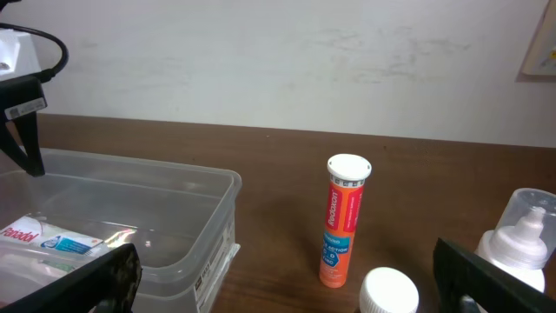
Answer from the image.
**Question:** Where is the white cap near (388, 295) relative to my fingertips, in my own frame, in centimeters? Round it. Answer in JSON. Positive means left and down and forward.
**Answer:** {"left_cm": -6, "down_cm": 6, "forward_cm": 3}

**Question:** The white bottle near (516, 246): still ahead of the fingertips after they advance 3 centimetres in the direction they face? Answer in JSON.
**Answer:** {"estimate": true}

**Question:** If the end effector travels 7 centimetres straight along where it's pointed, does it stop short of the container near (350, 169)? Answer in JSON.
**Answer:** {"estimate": true}

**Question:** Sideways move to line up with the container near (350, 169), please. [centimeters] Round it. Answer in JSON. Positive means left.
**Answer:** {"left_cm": -6}

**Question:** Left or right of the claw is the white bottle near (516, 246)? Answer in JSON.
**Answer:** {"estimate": "right"}

